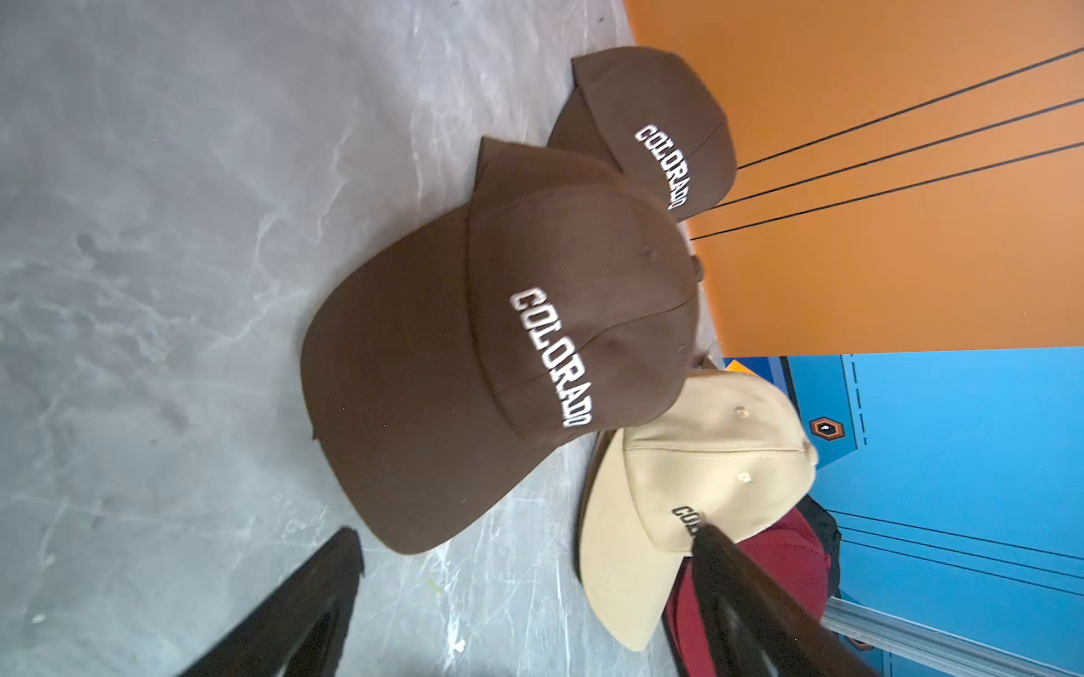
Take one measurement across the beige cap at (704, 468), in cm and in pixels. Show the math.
Real size: about 21.8 cm
Endpoints: (583, 584), (783, 394)
Size in the image = sqrt((783 - 583)^2 + (584 - 394)^2) = 276 px
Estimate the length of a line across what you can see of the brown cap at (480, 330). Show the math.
Real size: about 19.4 cm
Endpoints: (314, 428), (668, 220)
Size in the image = sqrt((668 - 314)^2 + (428 - 220)^2) = 411 px
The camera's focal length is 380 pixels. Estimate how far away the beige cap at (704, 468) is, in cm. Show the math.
Distance from the camera = focal length * real size / size in the image = 380 * 21.8 / 276 = 30.0 cm
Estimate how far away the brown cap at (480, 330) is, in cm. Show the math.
Distance from the camera = focal length * real size / size in the image = 380 * 19.4 / 411 = 17.9 cm
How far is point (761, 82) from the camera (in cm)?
42.8
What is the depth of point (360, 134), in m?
0.205
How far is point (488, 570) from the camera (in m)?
0.245
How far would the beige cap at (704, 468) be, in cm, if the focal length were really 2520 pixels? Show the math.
Distance from the camera = focal length * real size / size in the image = 2520 * 21.8 / 276 = 199.0 cm
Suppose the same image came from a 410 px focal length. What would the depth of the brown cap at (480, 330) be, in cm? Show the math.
Distance from the camera = focal length * real size / size in the image = 410 * 19.4 / 411 = 19.4 cm
